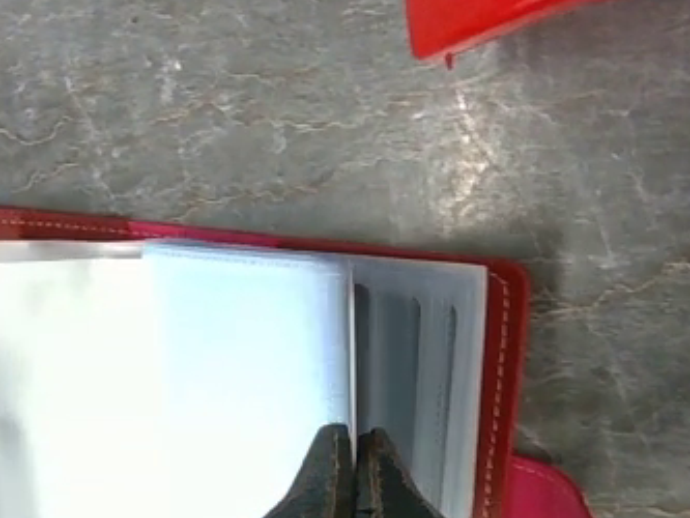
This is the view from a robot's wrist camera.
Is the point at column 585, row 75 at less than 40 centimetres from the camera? yes
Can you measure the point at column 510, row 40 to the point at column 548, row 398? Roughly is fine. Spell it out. seven centimetres
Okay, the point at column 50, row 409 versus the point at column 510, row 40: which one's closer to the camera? the point at column 510, row 40
